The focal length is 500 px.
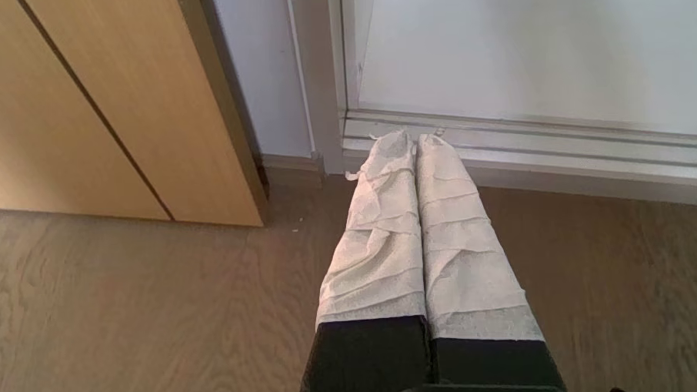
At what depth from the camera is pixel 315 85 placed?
0.708m

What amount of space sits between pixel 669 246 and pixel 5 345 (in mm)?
1064

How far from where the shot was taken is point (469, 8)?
40.61 inches

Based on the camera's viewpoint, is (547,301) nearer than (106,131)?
No

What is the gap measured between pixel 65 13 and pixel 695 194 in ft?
3.125

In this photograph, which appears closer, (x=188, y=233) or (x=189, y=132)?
(x=189, y=132)

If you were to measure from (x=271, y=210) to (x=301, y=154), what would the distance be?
0.116 meters

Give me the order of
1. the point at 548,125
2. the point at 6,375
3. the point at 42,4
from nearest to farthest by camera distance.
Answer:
the point at 42,4 → the point at 6,375 → the point at 548,125

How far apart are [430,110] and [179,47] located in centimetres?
50.7

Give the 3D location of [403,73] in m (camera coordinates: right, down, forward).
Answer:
(0.106, -0.234, 0.945)

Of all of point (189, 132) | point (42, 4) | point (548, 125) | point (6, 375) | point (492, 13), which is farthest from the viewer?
point (492, 13)

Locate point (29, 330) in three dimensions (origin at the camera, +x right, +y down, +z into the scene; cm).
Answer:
(-48.9, 20.5, 78.9)

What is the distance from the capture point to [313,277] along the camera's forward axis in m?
0.816

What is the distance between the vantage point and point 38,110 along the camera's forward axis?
0.620 m

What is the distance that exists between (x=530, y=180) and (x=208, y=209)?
543mm

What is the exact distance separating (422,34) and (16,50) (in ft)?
2.318

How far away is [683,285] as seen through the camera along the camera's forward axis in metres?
0.786

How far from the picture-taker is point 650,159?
0.827m

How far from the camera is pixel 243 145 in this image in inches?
27.28

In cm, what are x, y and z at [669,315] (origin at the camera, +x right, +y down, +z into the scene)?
(49.6, 18.4, 76.5)

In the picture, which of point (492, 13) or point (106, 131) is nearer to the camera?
point (106, 131)

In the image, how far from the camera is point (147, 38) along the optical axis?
0.497 m

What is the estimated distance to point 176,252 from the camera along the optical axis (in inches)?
33.33
